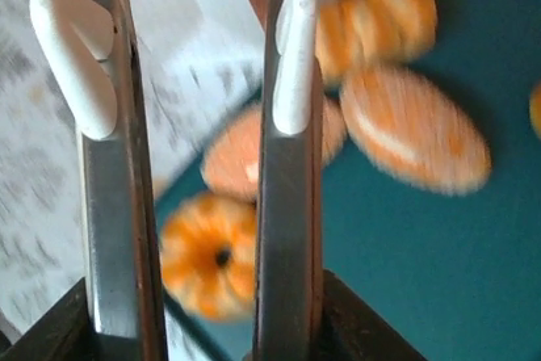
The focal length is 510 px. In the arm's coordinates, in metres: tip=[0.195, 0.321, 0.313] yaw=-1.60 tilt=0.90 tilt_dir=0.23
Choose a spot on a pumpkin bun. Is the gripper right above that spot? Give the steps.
Pumpkin bun: at (213, 260)
Where the gripper would land: (207, 296)
Error right in the image ~ -0.080 m
Error up in the image ~ 0.043 m
Image right, in the arm's axes = (cos(yaw), sin(yaw)) = (cos(-1.60), sin(-1.60)) = (-0.029, -1.000)
Image up, in the arm's axes = (-sin(yaw), cos(yaw)) = (1.000, -0.029)
Move = error right * image right + error up * image up = -0.080 * (-0.029, -1.000) + 0.043 * (1.000, -0.029) = (0.045, 0.079) m
New position = tip + move = (0.195, 0.321) + (0.045, 0.079) = (0.240, 0.400) m
Length of the move = sqrt(0.045**2 + 0.079**2) = 0.091 m
Lined up (within 0.02 m)? 0.091 >= 0.02, so no
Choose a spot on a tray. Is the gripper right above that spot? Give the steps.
Tray: at (508, 290)
Where the gripper would land: (207, 296)
Error right in the image ~ 0.110 m
Error up in the image ~ 0.016 m
Image right, in the arm's axes = (cos(yaw), sin(yaw)) = (cos(-1.60), sin(-1.60)) = (-0.029, -1.000)
Image up, in the arm's axes = (-sin(yaw), cos(yaw)) = (1.000, -0.029)
Move = error right * image right + error up * image up = 0.110 * (-0.029, -1.000) + 0.016 * (1.000, -0.029) = (0.013, -0.110) m
New position = tip + move = (0.195, 0.321) + (0.013, -0.110) = (0.208, 0.211) m
Length of the move = sqrt(0.013**2 + (-0.110)**2) = 0.111 m
Lined up (within 0.02 m)? 0.111 >= 0.02, so no
